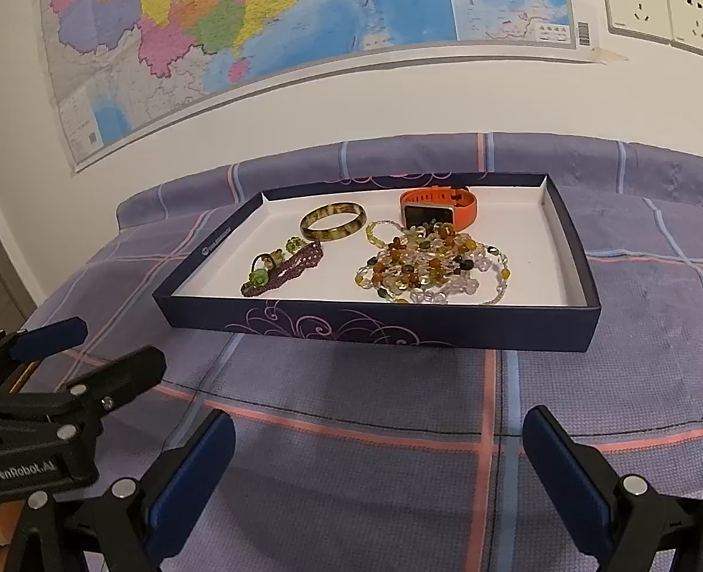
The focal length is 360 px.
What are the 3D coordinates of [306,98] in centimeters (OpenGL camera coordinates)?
(-6.0, 24.0, -41.0)

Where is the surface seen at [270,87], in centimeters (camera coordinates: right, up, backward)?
(-10.9, 26.2, -41.1)

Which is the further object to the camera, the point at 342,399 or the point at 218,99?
the point at 218,99

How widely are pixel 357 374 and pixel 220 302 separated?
10.2 cm

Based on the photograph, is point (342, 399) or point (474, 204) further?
point (474, 204)

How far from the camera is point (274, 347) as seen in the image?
0.220 m

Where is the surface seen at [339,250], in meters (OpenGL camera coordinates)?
(-0.010, 0.030, -0.296)

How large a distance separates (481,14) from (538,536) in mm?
442

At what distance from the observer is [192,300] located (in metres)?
0.233

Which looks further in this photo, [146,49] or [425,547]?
[146,49]

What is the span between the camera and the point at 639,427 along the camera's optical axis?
0.115 metres

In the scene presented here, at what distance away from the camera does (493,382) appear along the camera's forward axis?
0.532ft

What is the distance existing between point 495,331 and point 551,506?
91mm

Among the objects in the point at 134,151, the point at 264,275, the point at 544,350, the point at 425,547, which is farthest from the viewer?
the point at 134,151

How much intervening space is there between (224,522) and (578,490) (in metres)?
0.145

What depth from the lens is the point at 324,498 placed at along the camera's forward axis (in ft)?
0.440

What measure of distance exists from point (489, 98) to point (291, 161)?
0.260 metres

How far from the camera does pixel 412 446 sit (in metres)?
0.146

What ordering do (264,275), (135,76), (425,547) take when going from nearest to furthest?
(425,547)
(264,275)
(135,76)

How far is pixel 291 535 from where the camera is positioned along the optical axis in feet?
0.399

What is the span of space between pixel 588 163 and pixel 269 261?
1.167 feet

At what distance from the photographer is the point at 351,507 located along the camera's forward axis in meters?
0.128

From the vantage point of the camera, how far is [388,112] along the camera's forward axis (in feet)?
1.296
